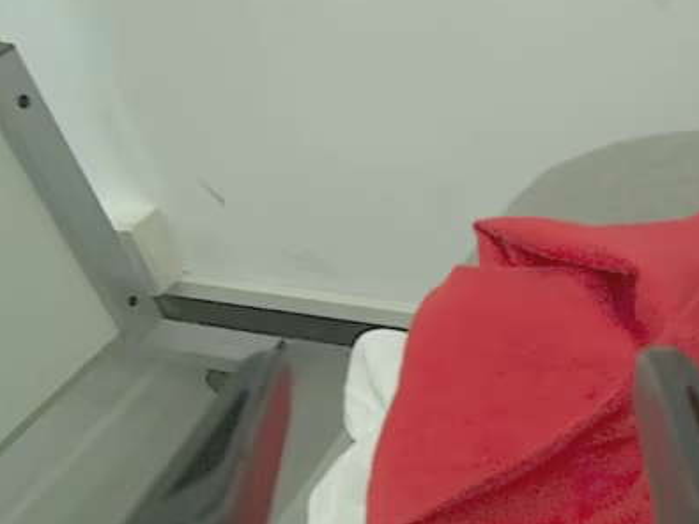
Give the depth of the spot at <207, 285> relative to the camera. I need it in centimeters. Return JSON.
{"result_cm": 97.3}
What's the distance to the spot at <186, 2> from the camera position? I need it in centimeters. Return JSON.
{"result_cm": 77.0}
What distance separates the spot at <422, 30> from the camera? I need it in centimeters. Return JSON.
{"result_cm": 66.4}
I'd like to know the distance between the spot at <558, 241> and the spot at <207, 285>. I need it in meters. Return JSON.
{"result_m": 0.781}
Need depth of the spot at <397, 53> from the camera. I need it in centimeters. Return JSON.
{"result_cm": 68.8}
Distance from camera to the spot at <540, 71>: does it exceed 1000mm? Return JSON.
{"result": false}
